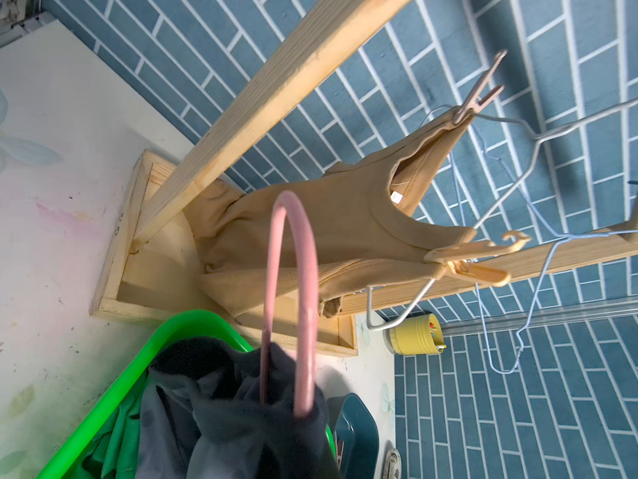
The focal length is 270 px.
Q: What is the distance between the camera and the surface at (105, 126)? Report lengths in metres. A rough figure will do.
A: The depth is 0.41 metres.
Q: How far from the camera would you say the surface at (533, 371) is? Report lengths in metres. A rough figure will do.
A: Estimated at 0.77 metres.
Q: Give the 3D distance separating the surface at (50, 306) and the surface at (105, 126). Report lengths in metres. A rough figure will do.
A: It's about 0.27 metres.
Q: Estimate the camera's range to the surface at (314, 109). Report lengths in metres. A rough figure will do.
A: 0.47 metres.
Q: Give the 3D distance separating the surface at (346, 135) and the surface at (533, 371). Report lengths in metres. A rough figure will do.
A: That's roughly 0.79 metres.
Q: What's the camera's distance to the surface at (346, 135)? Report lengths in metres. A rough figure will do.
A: Somewhere near 0.50 metres.
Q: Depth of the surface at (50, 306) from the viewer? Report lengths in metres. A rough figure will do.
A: Approximately 0.29 metres.
